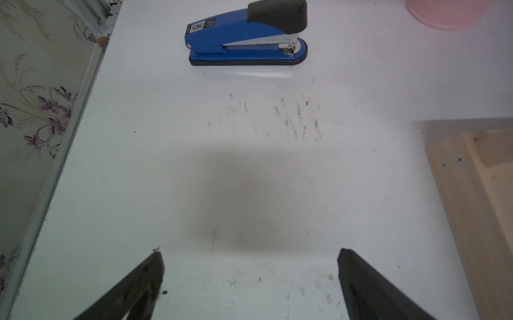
Is the separation between the stapler at pixel (252, 36) and the tool tip below 100 millimetres? (yes/no)
=> no
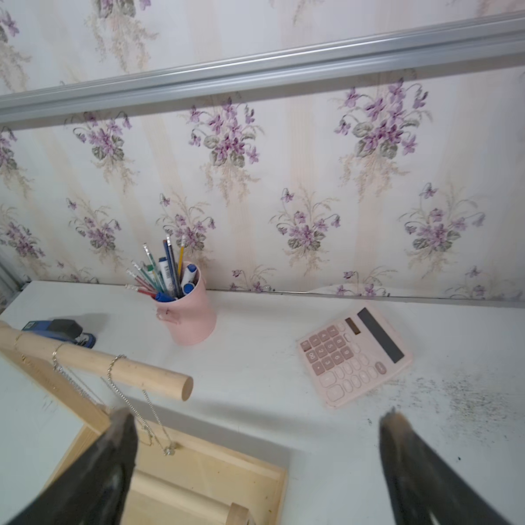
Is the separation between the pink pen cup at pixel (189, 318) and the tool tip below 640 millimetres? (yes/no)
=> yes
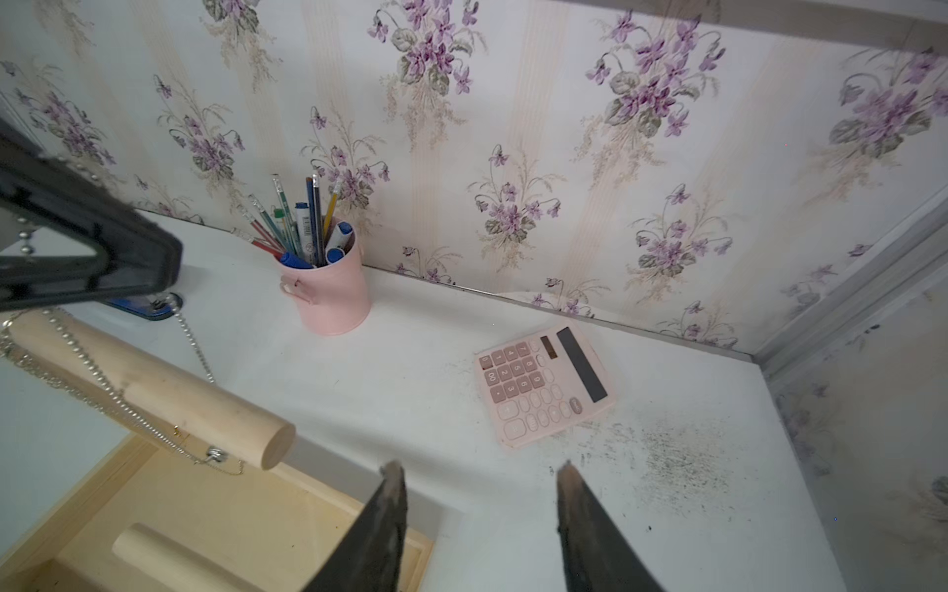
Is the separation between the pink calculator at pixel (541, 375) and the tool tip below 200 millimetres? (yes/no)
=> no
